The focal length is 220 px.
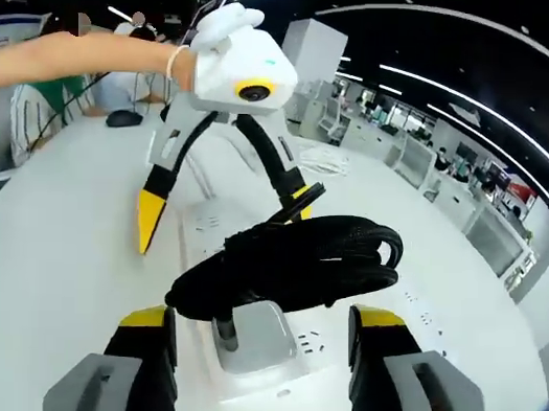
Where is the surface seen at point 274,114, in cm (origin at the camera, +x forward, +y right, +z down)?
(20.8, 0.1, -9.1)

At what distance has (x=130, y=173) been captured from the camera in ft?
0.94

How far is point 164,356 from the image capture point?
62 millimetres

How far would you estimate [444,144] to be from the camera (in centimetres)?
383.3

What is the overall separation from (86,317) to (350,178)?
0.59m

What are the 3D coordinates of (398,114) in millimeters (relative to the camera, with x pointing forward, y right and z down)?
(4195, 2859, -2092)

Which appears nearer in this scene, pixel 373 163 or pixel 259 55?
pixel 259 55

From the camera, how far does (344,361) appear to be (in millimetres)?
156

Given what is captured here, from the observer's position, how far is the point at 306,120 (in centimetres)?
369.7

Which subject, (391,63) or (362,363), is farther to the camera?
(391,63)

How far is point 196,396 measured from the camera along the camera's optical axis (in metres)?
0.10

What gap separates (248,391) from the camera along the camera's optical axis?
0.10m

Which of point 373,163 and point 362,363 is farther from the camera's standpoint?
point 373,163

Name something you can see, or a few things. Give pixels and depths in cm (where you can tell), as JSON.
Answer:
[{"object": "coil", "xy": [290, 263]}, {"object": "strip", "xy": [205, 220], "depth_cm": 22.0}, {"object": "brick", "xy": [256, 342], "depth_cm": 8.3}]

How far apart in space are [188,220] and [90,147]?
30.3cm

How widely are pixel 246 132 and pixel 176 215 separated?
0.426 ft

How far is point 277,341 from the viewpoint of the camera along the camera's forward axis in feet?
0.28
